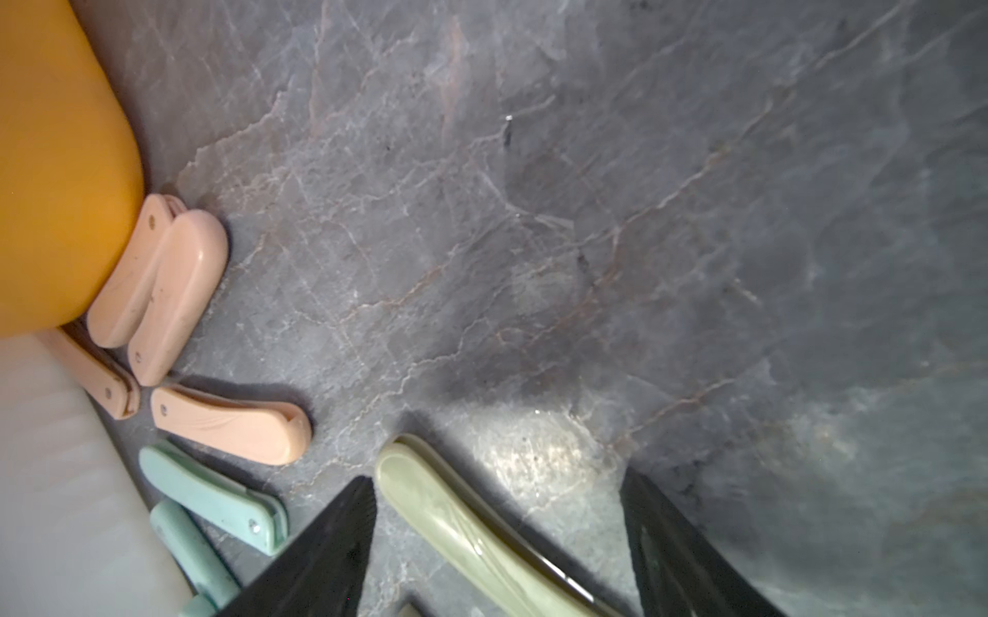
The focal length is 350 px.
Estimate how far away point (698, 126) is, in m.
0.073
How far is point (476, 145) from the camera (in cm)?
9.1
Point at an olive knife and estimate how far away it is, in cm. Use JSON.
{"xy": [459, 533], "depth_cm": 10.9}
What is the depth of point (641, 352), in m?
0.086
